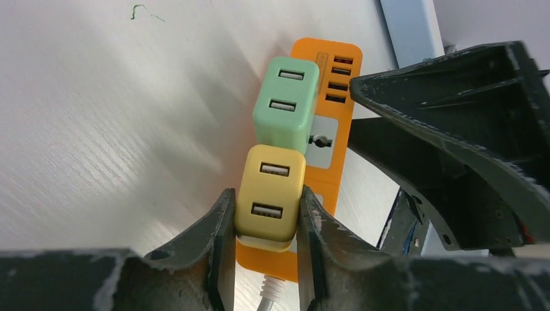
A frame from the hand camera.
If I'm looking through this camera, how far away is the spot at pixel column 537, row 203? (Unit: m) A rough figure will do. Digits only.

0.13

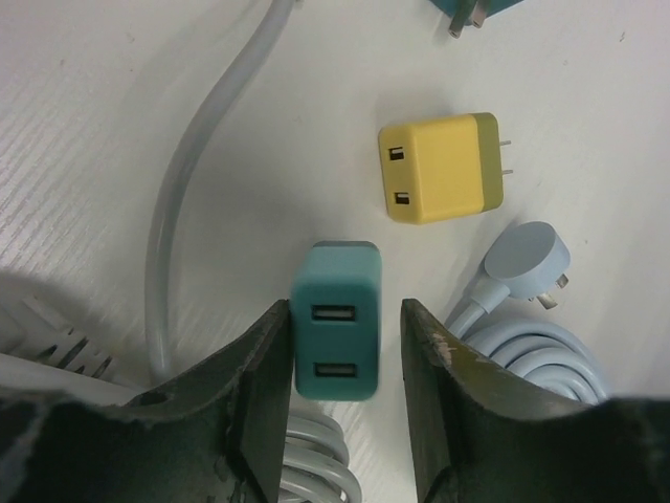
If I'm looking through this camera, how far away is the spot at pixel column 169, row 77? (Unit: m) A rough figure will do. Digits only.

0.16

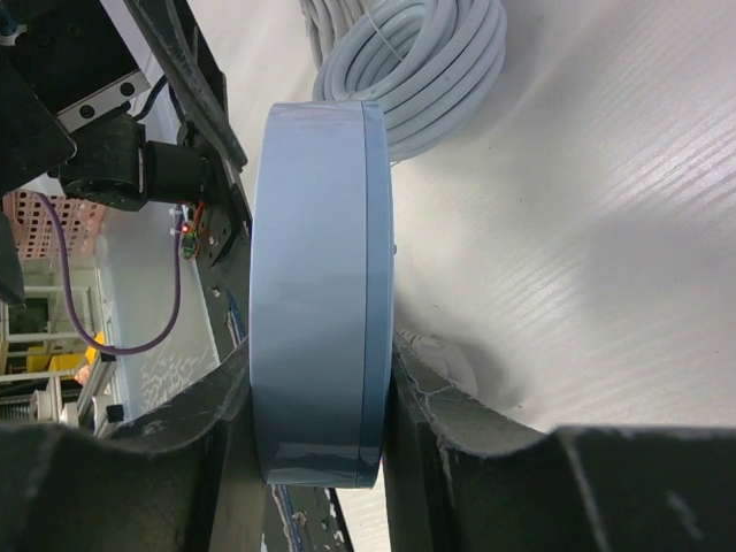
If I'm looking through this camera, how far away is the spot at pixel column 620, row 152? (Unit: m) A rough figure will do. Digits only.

0.21

